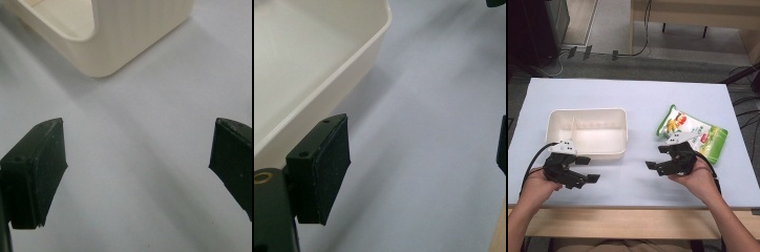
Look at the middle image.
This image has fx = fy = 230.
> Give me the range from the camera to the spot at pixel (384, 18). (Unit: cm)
about 16.4cm
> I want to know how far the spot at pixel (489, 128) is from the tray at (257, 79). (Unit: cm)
about 18.9cm
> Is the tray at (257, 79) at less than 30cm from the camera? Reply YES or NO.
YES
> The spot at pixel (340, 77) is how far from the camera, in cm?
about 13.4cm
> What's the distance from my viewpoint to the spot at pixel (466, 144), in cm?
about 17.9cm
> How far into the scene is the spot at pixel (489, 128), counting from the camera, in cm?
about 19.0cm
